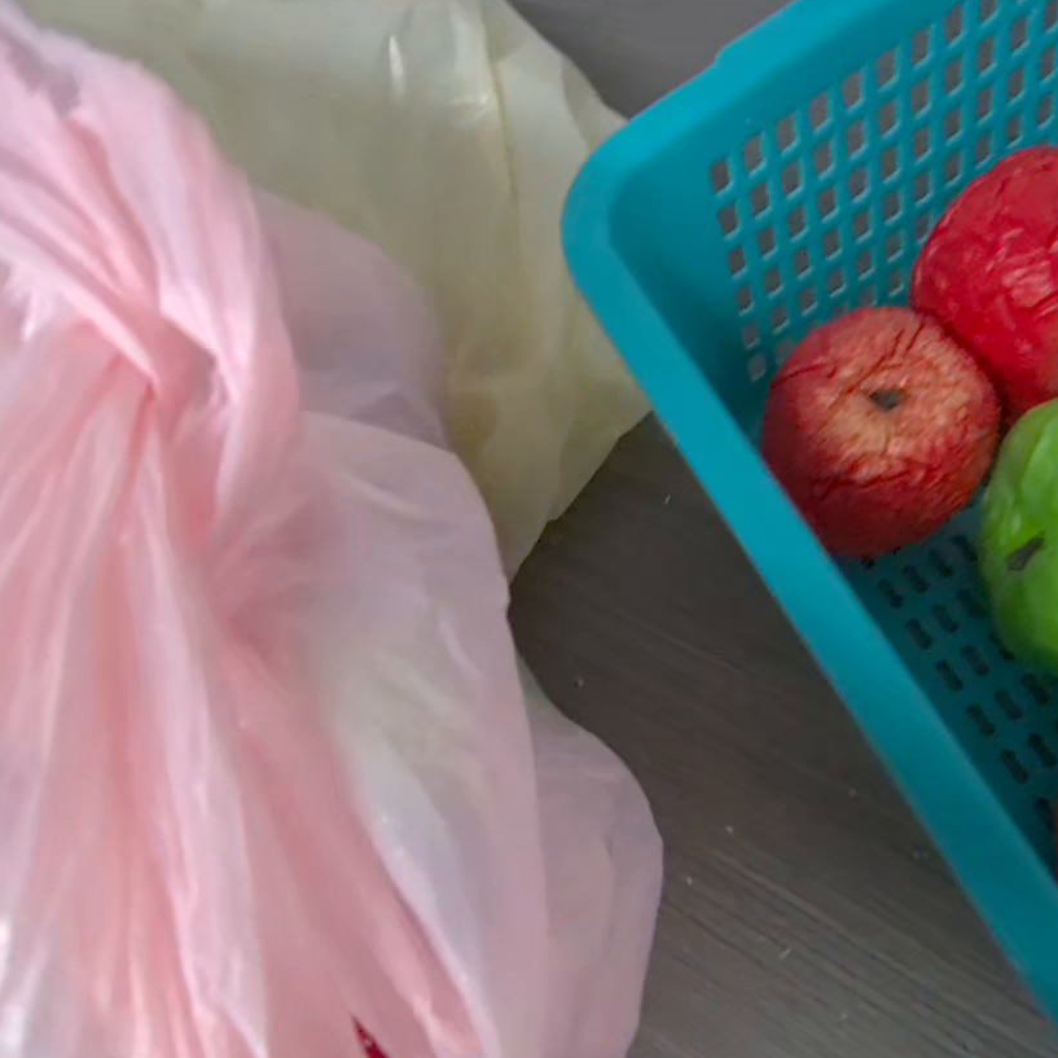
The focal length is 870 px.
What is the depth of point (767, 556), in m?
0.19
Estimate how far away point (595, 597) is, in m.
0.31
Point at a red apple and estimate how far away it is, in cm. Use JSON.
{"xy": [885, 409], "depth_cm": 23.8}
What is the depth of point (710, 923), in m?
0.27
